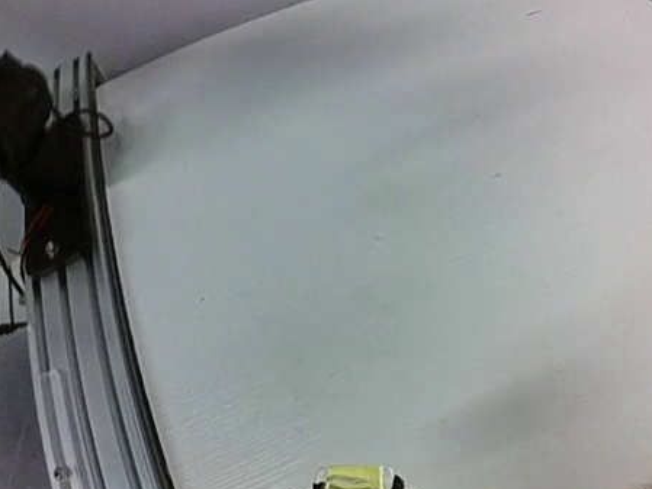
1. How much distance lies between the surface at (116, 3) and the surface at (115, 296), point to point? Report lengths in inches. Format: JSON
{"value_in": 13.9}
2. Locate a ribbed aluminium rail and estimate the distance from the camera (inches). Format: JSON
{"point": [70, 386], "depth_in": 13.9}
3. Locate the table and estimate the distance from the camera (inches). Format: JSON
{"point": [411, 196], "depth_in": 16.0}
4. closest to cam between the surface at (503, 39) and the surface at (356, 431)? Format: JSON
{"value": "surface at (356, 431)"}
